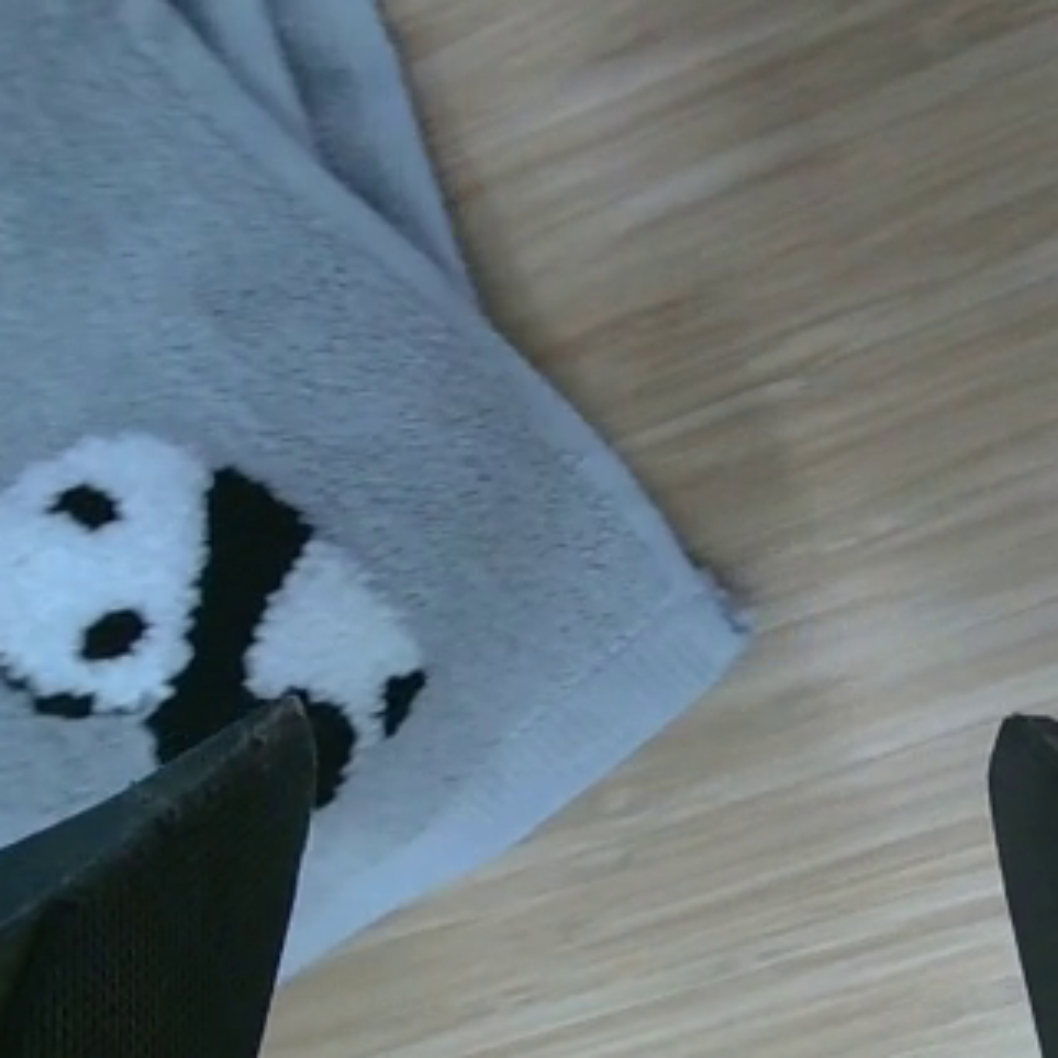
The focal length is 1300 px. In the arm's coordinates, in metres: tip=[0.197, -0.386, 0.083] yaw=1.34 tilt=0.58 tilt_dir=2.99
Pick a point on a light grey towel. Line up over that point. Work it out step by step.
Light grey towel: pixel (84, 413)
Spot straight below the gripper: (686, 581)
Error right in the image ≈ -0.083 m
Error up in the image ≈ 0.031 m
Image right, in the arm's axes = (cos(yaw), sin(yaw)) = (cos(1.34), sin(1.34)) = (0.229, 0.973)
Image up, in the arm's axes = (-sin(yaw), cos(yaw)) = (-0.973, 0.229)
Move = error right · image right + error up · image up = -0.083 · (0.229, 0.973) + 0.031 · (-0.973, 0.229) = (-0.049, -0.074) m
Goal = tip + move = (0.197, -0.386) + (-0.049, -0.074) = (0.148, -0.460) m
Distance to move = √((-0.049)² + (-0.074)²) = 0.089 m
Lined up to begin with (within 0.02 m)? 0.089 ≥ 0.02, so no
